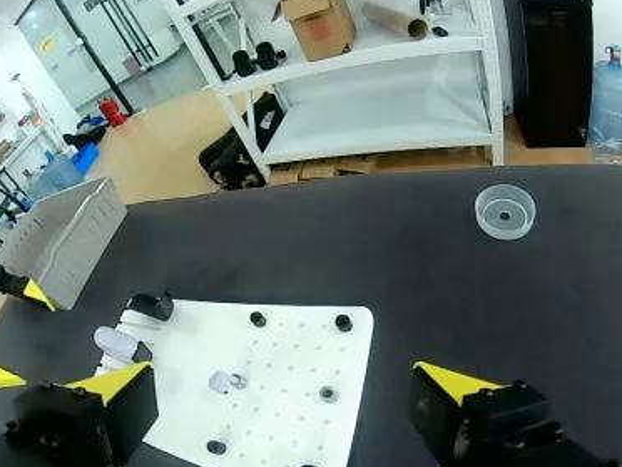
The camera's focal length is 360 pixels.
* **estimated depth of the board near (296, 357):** 11.0 inches
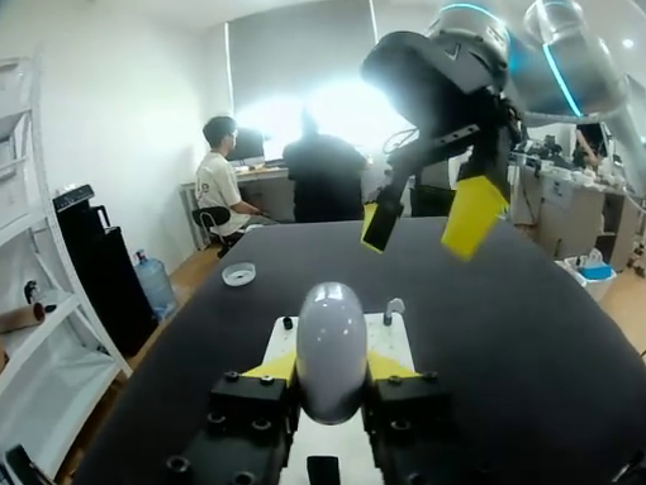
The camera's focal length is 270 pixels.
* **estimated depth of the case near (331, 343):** 2.9 inches
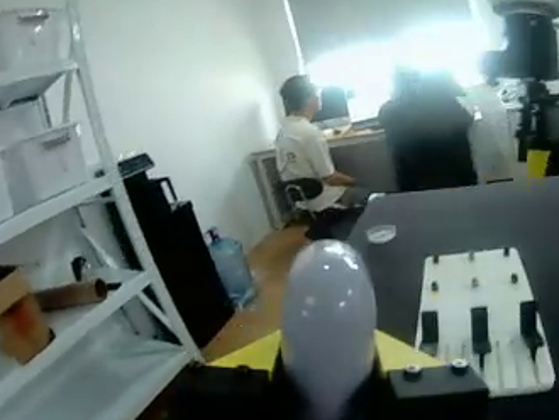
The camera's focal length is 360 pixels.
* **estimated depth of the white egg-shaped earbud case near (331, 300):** 3.3 inches
